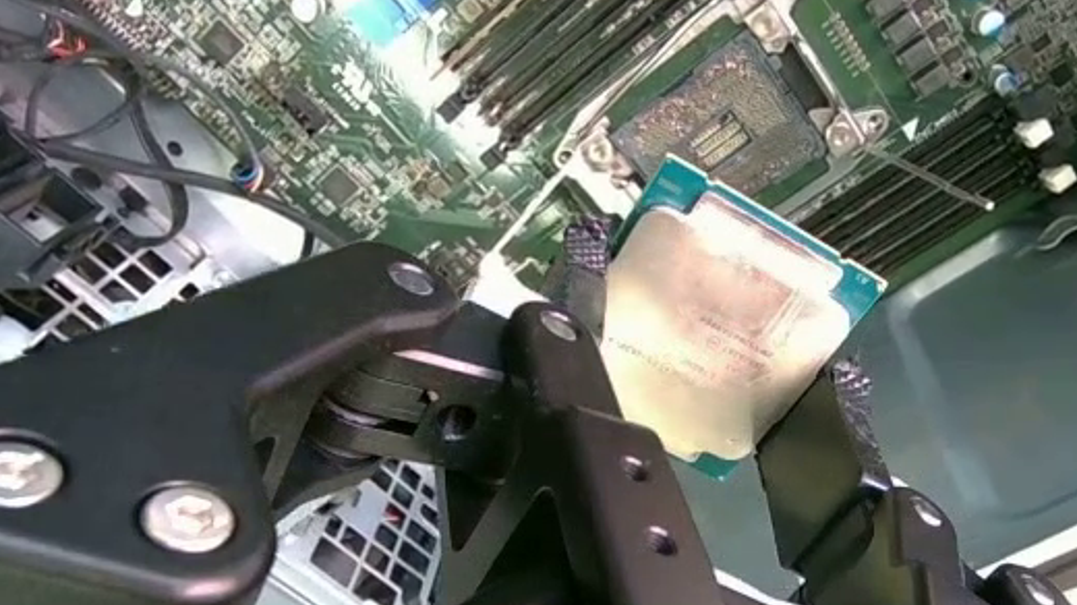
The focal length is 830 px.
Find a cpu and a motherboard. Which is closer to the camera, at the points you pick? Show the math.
Cpu: pixel (738, 311), depth ≈ 14.2 cm
Motherboard: pixel (251, 34), depth ≈ 27.4 cm
Compare the depths: 14.2 < 27.4
Closer: cpu
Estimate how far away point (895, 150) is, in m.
0.290
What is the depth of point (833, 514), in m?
0.130
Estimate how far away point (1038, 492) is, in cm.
21.9
